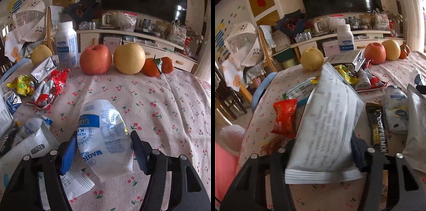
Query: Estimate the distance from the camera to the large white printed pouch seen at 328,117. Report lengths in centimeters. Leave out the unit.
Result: 9.0
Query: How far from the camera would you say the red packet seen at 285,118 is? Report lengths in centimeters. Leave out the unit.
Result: 17.2
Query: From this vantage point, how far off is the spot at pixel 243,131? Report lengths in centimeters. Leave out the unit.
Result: 22.2
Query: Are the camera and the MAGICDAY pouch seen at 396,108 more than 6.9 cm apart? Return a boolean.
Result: True
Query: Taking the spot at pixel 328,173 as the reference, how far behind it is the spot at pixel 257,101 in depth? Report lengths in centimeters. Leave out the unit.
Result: 22.5
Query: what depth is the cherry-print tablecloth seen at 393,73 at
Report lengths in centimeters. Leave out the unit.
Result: 21.5
